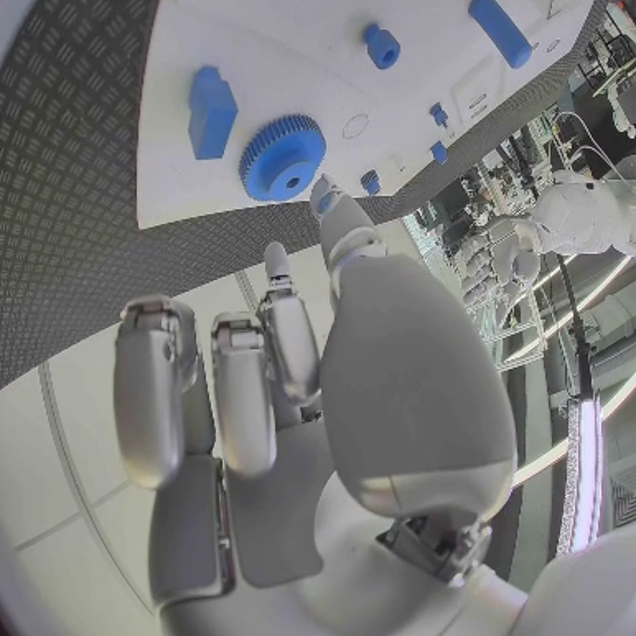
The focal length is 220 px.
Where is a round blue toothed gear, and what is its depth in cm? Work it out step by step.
Pixel: (284, 157)
Edges: (248, 194), (317, 125)
Size in pixels = sqrt((317 - 248)^2 + (194 - 125)^2) = 98 px
Real size: about 5.7 cm
Depth = focal length * real size / size in pixels = 220 * 5.7 / 98 = 12.8 cm
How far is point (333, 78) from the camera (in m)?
0.106
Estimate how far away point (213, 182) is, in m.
0.128
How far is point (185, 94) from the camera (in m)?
0.068
